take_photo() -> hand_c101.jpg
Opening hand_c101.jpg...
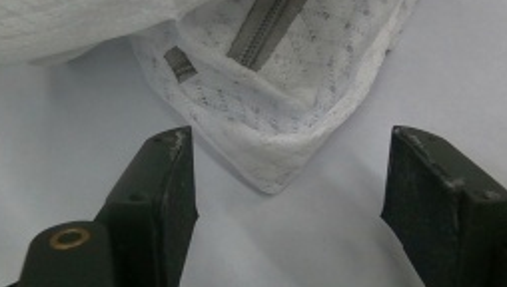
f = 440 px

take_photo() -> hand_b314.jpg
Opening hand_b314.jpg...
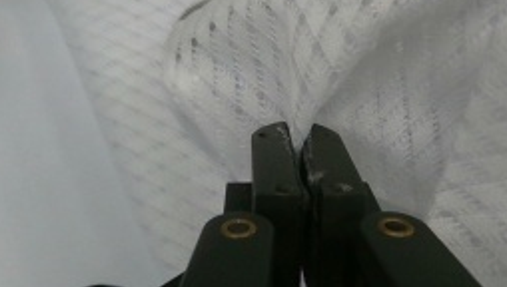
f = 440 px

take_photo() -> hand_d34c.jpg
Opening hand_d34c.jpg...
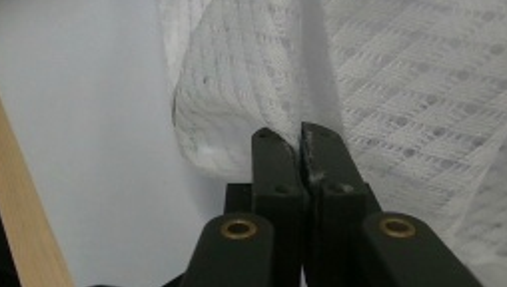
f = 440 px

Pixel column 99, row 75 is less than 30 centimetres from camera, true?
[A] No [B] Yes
B
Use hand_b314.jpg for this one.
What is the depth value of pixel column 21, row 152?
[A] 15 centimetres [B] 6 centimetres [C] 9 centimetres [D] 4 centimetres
A
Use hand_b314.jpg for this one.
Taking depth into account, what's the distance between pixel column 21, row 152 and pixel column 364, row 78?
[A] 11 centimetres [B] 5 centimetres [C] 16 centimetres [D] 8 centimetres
A
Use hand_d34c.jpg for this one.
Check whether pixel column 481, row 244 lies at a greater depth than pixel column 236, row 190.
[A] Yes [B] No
A
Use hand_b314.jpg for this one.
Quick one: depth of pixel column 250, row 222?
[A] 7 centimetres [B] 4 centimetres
A
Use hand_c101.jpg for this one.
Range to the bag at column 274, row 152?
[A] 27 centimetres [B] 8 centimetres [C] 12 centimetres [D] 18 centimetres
C
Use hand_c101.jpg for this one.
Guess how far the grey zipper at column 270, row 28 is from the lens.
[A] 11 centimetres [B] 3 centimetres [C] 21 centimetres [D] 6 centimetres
A
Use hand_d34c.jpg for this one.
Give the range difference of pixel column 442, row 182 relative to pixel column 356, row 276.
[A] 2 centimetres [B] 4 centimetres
B
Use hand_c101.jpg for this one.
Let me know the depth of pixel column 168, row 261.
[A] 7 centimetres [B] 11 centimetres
A
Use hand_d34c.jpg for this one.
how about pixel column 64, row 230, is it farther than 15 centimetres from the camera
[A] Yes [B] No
A
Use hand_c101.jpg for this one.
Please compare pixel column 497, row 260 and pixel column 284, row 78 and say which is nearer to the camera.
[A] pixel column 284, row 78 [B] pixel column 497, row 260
B
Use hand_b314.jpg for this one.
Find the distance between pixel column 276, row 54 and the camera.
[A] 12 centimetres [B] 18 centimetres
A
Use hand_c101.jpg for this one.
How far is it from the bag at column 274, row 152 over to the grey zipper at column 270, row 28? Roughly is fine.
3 centimetres
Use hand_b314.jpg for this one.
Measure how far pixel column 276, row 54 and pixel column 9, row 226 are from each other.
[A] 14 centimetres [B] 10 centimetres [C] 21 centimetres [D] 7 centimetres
B
